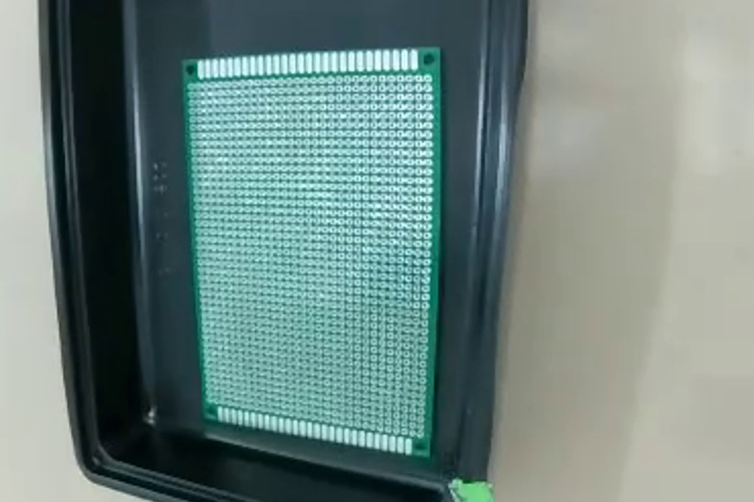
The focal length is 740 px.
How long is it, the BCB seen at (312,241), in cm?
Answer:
It measures roughly 12.0 centimeters.
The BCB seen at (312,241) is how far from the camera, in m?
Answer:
It's 0.217 meters away.
